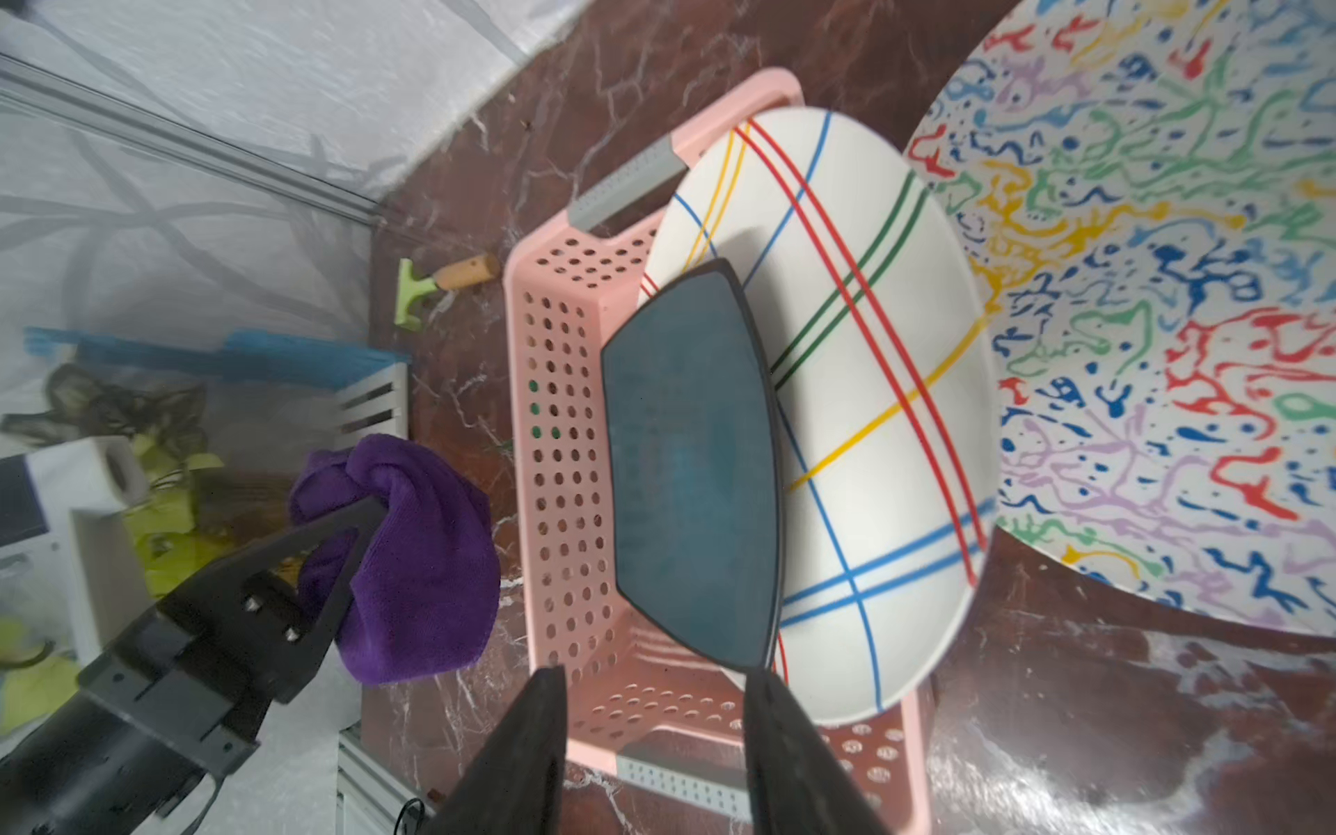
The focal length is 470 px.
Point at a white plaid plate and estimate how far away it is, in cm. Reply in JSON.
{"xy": [867, 363], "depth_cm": 16.3}
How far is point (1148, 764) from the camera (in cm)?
18.1
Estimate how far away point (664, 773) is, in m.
0.229
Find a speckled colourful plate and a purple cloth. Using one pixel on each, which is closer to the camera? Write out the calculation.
Speckled colourful plate: at (1156, 327), depth ≈ 18.3 cm
Purple cloth: at (426, 563), depth ≈ 25.2 cm
Depths: 18.3 < 25.2
Closer: speckled colourful plate
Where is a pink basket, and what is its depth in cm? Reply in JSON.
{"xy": [557, 435], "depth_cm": 31.7}
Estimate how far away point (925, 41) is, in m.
0.243
